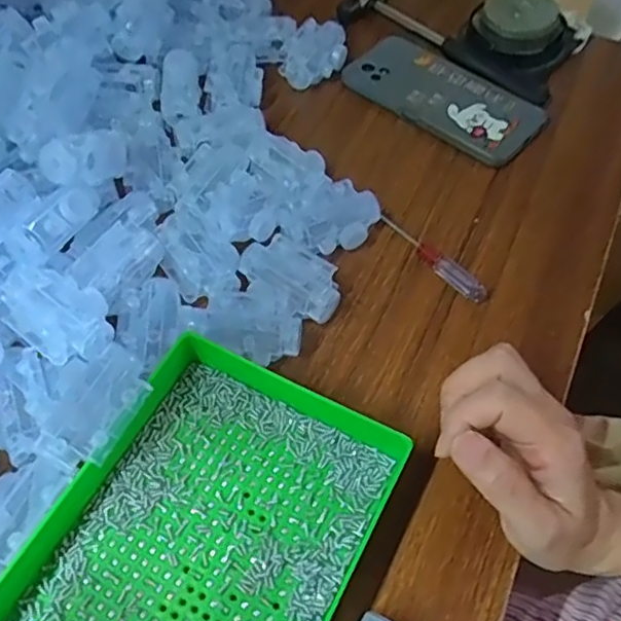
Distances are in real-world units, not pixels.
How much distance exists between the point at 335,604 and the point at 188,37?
465 millimetres

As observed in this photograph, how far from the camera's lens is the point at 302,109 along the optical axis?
1.802 ft

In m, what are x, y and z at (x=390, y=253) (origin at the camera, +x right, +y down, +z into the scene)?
(0.057, -0.041, 0.460)

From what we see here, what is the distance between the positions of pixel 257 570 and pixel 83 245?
0.793 ft

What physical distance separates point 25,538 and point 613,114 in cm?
54.4

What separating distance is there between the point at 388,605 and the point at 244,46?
1.449 feet

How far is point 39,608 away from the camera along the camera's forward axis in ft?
1.006

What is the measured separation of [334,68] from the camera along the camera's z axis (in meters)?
0.551

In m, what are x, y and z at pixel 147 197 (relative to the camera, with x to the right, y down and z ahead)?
(-0.117, -0.080, 0.453)

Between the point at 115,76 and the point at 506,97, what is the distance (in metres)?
0.318

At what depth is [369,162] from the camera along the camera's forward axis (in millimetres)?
508

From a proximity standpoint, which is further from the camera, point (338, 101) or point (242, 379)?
point (338, 101)

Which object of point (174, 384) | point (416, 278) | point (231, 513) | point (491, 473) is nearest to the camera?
point (491, 473)

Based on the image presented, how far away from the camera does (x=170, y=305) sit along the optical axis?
0.402 meters

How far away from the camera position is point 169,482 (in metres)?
0.345

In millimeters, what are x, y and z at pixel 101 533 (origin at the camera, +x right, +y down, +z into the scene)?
(-112, 119, 329)

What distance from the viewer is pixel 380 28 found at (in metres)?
0.587

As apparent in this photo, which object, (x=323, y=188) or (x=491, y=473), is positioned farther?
(x=323, y=188)

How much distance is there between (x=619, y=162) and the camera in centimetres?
51.3

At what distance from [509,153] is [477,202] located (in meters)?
0.053

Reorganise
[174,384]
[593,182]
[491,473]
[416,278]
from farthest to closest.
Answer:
[593,182] → [416,278] → [174,384] → [491,473]

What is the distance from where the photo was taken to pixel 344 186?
1.497 feet

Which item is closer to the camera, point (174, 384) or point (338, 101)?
point (174, 384)
